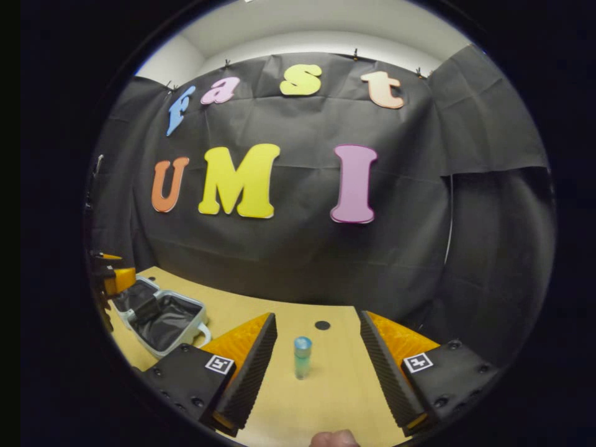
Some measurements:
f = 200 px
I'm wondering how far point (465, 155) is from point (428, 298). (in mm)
754
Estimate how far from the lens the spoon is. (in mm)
Can't see any spoon.
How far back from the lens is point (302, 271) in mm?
769
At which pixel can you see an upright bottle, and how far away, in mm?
(302, 357), 321 mm
